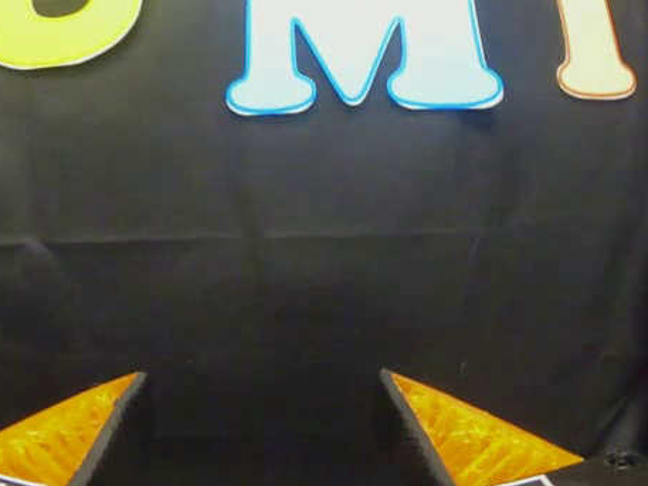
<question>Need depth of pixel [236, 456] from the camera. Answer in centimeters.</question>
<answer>69.9</answer>
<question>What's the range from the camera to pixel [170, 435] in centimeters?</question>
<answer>67.7</answer>
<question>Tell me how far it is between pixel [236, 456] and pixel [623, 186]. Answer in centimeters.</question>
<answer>79.9</answer>
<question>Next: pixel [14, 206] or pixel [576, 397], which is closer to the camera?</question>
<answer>pixel [14, 206]</answer>
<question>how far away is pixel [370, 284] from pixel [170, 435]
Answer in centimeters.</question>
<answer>43.6</answer>
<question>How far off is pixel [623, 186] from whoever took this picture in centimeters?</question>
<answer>61.9</answer>
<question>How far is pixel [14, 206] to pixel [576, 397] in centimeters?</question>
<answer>101.7</answer>
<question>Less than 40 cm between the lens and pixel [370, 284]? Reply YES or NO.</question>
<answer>NO.</answer>
